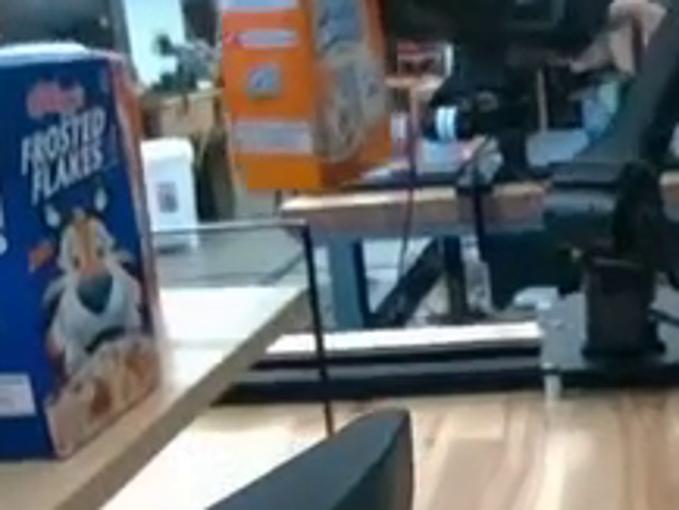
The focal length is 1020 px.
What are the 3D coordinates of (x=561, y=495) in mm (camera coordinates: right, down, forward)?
(130, 142, 580)

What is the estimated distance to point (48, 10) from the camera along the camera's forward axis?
4.620 m

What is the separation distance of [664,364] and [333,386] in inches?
10.13

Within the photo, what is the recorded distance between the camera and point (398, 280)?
2.135 m

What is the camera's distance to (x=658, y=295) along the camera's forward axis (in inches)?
29.79

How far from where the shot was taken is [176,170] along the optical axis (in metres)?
5.292

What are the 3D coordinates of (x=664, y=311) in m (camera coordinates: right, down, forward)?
(0.250, 0.043, 0.751)

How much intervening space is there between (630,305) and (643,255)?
0.040 meters

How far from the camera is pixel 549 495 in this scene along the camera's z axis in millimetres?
583

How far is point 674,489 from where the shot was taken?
0.563 metres

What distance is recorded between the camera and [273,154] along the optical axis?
0.458 metres

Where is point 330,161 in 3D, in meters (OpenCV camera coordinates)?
(-0.001, -0.041, 0.456)

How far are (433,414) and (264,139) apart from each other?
35.0 centimetres

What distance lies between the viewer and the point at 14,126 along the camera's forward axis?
0.329 m

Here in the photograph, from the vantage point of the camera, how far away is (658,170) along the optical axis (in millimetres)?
728
